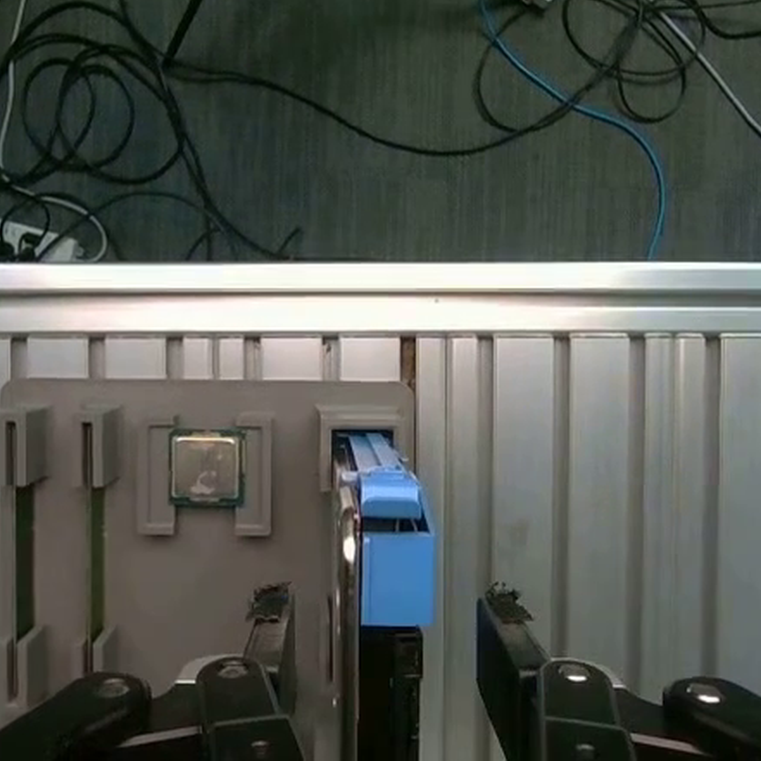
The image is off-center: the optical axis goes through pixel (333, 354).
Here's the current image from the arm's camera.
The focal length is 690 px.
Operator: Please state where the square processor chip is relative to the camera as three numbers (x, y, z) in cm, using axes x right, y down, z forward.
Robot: (-6.2, 5.5, 32.9)
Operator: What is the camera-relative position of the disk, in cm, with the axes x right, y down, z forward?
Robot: (1.7, 5.4, 19.1)
